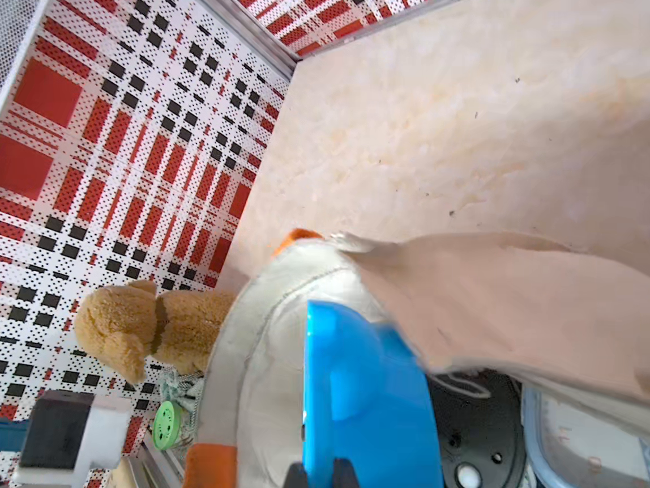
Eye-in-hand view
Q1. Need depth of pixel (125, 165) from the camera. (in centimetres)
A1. Close to 65.0 cm.

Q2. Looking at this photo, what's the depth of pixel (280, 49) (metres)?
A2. Approximately 0.787 m.

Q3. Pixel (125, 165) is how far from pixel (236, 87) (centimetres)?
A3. Close to 26.1 cm.

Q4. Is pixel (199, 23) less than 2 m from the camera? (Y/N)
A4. Y

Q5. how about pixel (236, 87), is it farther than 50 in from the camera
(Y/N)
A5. N

